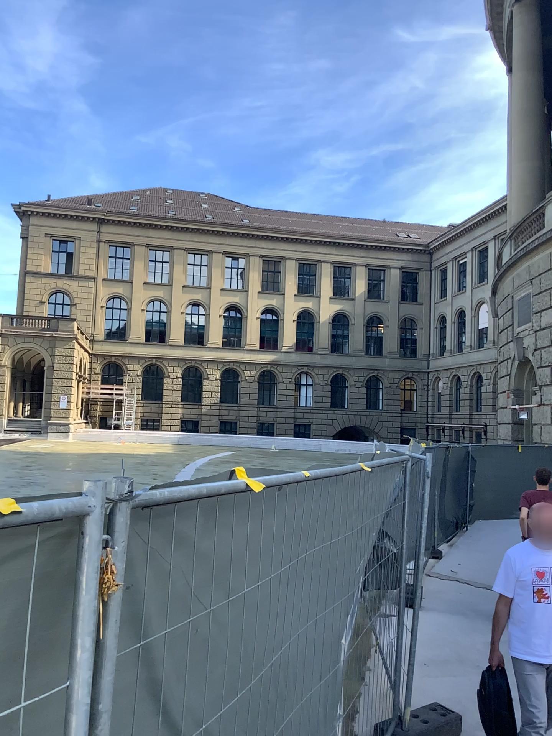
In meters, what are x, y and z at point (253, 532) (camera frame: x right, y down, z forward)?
(-0.07, 0.59, 2.09)

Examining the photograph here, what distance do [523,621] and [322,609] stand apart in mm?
1597

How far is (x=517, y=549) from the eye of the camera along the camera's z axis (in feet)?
12.1

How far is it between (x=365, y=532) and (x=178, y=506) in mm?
1911

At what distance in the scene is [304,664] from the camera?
290 cm

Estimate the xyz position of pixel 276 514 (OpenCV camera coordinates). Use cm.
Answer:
(0, 56, 221)

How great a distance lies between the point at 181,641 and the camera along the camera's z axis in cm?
185

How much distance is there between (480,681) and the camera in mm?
3781

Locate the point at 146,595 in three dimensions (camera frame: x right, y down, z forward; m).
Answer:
(-0.30, 0.56, 1.45)

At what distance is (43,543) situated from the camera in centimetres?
111

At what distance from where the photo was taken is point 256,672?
7.46ft

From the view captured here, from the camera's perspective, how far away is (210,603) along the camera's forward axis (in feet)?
6.20

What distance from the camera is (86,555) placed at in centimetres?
112

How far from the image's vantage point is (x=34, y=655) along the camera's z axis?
122cm
